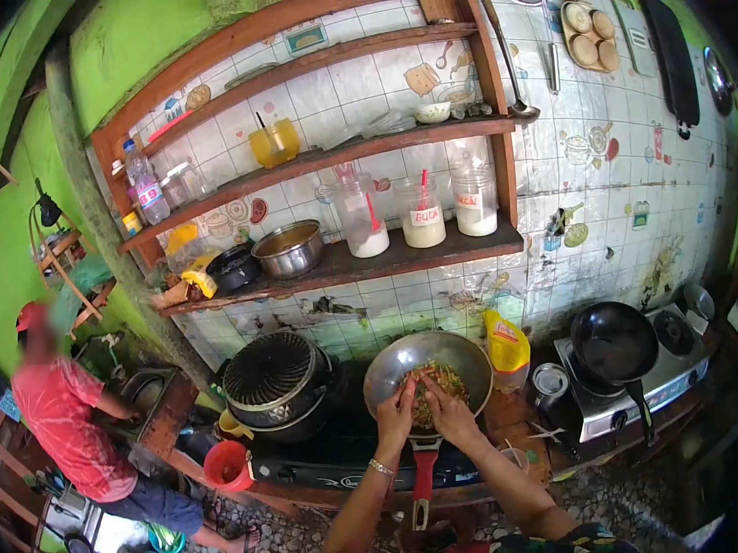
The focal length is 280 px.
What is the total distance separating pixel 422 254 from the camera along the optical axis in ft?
1.868

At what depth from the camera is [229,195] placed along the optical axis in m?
0.513

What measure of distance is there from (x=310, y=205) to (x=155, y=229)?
41.9cm

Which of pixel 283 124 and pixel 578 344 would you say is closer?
pixel 283 124

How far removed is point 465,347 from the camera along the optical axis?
0.705 metres

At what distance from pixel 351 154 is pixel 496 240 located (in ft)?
1.077

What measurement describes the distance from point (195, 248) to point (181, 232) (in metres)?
0.110

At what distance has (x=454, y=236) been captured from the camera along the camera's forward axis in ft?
1.909

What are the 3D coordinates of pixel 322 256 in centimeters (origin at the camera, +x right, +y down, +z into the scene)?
(-10.7, -4.6, 64.8)

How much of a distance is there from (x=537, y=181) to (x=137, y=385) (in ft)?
6.158

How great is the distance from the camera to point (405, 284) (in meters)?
0.782

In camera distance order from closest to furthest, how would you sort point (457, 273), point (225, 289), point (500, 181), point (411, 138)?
1. point (411, 138)
2. point (500, 181)
3. point (225, 289)
4. point (457, 273)

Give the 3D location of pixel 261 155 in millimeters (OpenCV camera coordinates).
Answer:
(-214, -248, 509)

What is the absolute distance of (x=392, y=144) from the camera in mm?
430

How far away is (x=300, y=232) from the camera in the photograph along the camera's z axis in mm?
677

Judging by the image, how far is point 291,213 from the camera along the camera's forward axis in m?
0.684

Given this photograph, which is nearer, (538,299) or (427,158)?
(427,158)

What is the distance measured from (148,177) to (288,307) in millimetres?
579

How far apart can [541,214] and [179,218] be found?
89.7 cm

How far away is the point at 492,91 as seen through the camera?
0.432m

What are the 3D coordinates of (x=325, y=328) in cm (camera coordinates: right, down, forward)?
(-14.0, 16.9, 90.5)

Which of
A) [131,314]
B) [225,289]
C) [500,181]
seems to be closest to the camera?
[500,181]

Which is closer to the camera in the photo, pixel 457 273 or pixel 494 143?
pixel 494 143
